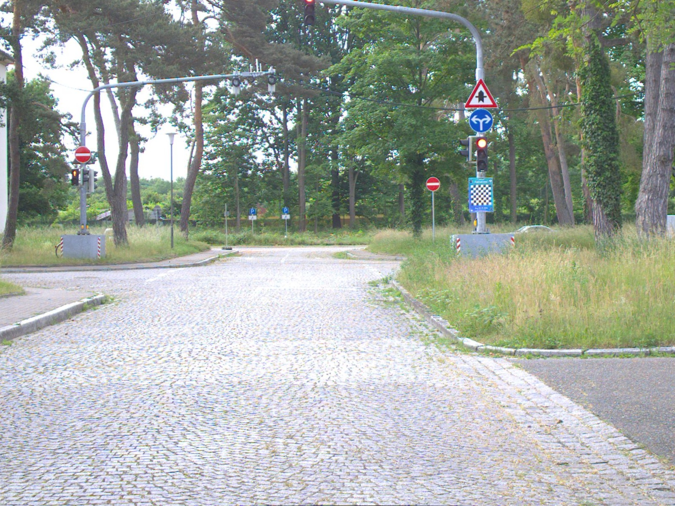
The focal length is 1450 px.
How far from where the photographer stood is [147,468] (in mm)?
8732

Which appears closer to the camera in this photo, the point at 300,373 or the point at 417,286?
the point at 300,373

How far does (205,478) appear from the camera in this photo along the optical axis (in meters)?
8.47

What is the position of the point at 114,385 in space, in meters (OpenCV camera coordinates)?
(-2.03, 1.20, 13.21)

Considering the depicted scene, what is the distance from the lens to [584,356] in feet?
53.8

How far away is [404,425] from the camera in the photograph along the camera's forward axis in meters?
10.7

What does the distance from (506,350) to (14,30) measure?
36.9 meters

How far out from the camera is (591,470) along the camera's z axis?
928cm

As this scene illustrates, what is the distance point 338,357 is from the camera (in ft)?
52.2

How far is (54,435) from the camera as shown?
10.2m

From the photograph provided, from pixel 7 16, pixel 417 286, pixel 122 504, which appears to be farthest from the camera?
pixel 7 16

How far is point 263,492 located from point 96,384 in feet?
18.3

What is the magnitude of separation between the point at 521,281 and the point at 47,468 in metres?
11.5

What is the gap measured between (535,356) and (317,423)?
21.3ft

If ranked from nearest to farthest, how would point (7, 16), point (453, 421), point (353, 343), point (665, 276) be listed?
point (453, 421), point (353, 343), point (665, 276), point (7, 16)

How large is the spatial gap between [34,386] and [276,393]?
2.38 metres

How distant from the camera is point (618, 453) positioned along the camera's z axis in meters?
9.82

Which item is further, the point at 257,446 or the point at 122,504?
the point at 257,446

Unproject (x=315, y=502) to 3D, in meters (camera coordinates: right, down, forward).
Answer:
(-0.12, 1.33, 7.78)

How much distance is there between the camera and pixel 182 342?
58.6 ft

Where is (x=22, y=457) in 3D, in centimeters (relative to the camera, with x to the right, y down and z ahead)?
(-203, 131, 935)

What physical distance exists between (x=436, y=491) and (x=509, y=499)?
41 centimetres

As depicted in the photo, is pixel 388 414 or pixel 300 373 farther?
pixel 300 373
